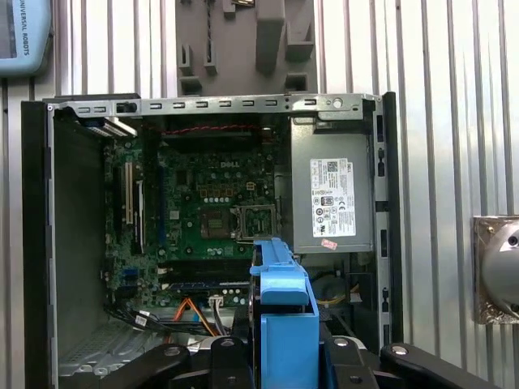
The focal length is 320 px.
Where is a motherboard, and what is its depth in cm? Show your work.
Position in the image: (190, 203)
Opposite edges: (106, 219), (278, 217)
Span in the image = sqrt((278 - 106)^2 + (219 - 217)^2) = 172 px
Physical span: about 24.4 cm
Depth = focal length * physical span / span in the image = 320 * 24.4 / 172 = 45.4 cm
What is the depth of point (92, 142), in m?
0.431
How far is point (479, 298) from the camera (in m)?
0.474
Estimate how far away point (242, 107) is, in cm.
30.6
